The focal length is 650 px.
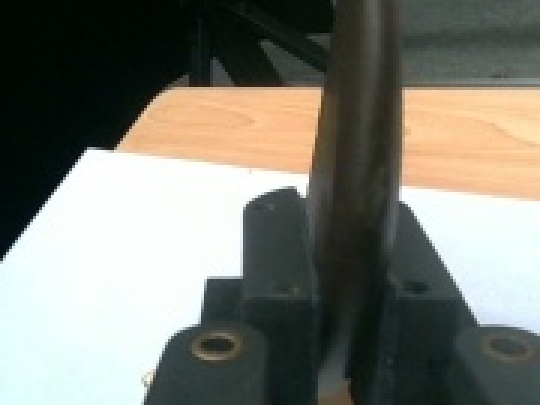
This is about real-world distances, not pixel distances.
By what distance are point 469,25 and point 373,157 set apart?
158.3 centimetres

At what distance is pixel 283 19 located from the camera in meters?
1.52

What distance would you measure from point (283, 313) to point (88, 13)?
132.4 cm

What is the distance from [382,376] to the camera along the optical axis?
0.263ft

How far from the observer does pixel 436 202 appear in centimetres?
35.8

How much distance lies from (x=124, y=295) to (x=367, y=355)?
1.208ft

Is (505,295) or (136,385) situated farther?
(136,385)

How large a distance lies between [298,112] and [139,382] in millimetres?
239

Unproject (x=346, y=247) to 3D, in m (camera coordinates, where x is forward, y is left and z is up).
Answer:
(0.080, -0.009, -0.006)

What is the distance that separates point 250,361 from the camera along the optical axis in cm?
6.9

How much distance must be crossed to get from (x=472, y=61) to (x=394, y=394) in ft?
4.88

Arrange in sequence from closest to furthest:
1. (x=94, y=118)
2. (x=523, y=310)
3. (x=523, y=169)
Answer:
(x=523, y=310) < (x=523, y=169) < (x=94, y=118)

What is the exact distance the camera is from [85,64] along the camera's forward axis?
4.278 ft

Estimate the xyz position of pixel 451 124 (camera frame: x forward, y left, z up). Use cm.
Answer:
(42.1, -11.7, 5.0)

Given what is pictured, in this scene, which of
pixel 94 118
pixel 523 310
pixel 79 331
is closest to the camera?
pixel 523 310

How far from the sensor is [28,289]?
488mm

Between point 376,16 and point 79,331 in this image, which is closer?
point 376,16

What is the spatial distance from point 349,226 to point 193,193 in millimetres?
397

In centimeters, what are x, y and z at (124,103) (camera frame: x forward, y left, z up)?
(139.2, 31.0, 21.0)

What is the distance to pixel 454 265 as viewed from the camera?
32.7 cm

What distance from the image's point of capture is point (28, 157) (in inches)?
48.46

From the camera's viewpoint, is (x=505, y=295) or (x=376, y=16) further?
(x=505, y=295)

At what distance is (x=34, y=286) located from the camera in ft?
1.60
